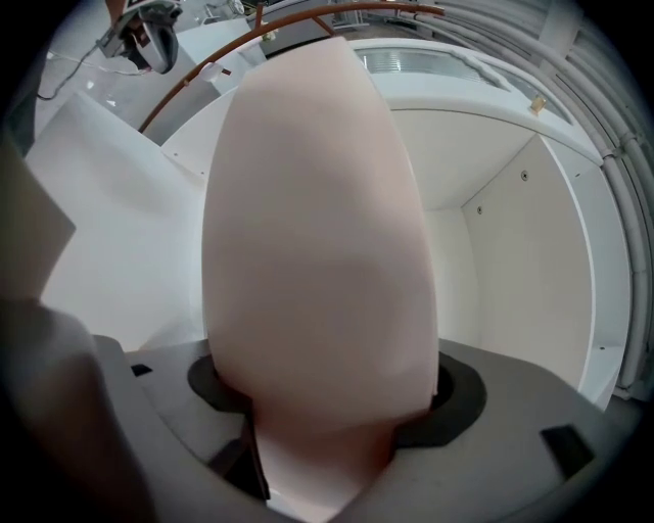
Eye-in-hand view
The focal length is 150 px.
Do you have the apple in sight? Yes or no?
no
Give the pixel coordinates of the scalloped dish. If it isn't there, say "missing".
missing
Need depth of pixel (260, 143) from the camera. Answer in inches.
2.9 in
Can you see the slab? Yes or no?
yes
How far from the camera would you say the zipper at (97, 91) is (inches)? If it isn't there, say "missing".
missing
